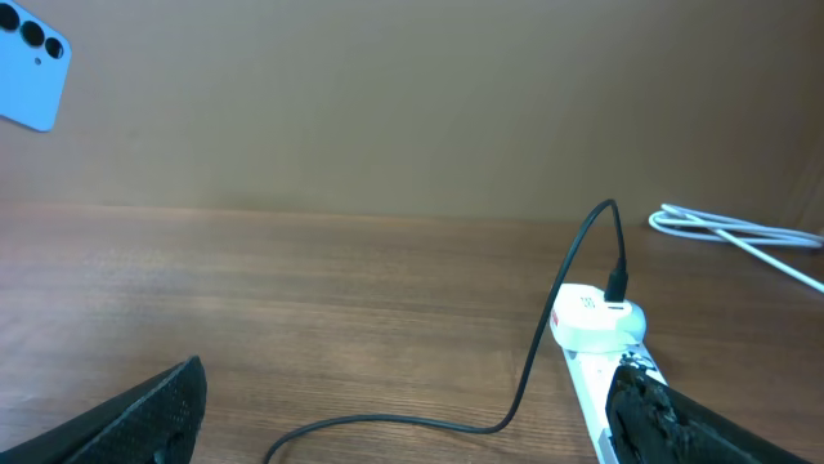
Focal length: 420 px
From the jaws, how far left or right is the phone at (35,49) (millimetres)? No need to be exact. Just the number. Use signs: + is right.
-236
Before grasping, in my camera's picture, do I need to go up or down to point straight at the phone at (35,49)?
up
How far ahead of your fingertips is the phone at (35,49), counting only the way the gripper faces (millimetres)? No need to be exact. Just the number.
211
